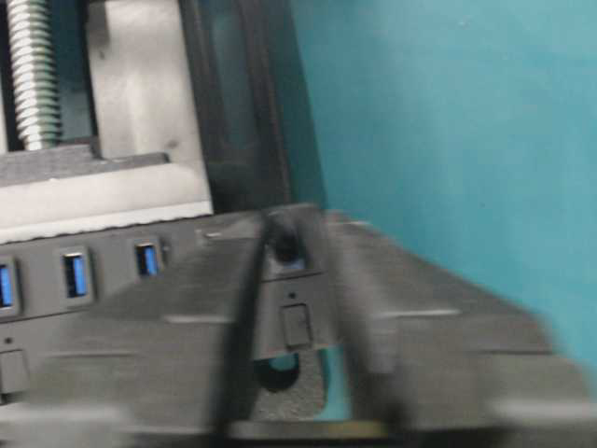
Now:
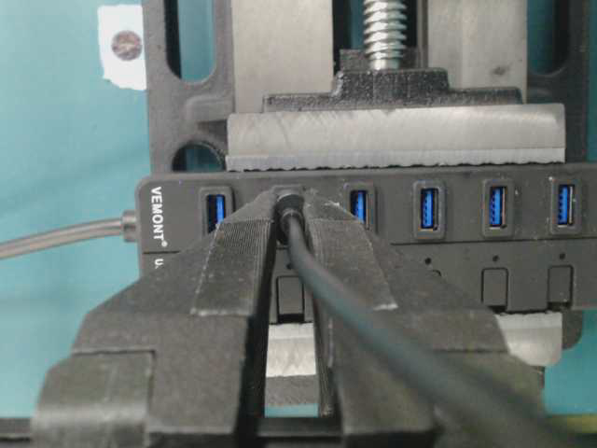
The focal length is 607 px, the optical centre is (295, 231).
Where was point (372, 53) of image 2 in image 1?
[26, 137]
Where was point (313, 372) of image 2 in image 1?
out of view
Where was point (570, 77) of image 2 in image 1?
[267, 146]
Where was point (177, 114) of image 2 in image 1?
out of view
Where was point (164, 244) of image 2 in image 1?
out of view
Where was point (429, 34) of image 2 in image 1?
[99, 118]
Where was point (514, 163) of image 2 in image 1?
[162, 221]
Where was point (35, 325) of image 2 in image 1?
out of view
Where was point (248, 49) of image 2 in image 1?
out of view
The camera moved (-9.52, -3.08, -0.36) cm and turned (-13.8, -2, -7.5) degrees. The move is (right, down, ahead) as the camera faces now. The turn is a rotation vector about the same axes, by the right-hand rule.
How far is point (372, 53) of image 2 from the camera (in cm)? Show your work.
Same point in image 1: (26, 137)
Lens distortion: small
Without the rotation = (26, 137) rotated by (13.8, 2, 7.5) degrees = (57, -55)
Shift in x = 57 − 372 = -315 px
Pixels from centre = 57 − 295 = -238 px
Depth = (focal length × move right − pixels from centre × move ahead) / shift = (607 × (-9.52) − (-238) × (-0.36)) / (-315) = (-5778.64 − 85.68) / (-315) = -5864.32 / (-315) = 18.6 cm
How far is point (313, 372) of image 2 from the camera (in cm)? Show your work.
Same point in image 1: out of view, so can't triangulate
Depth by eye ≈ 18.4 cm
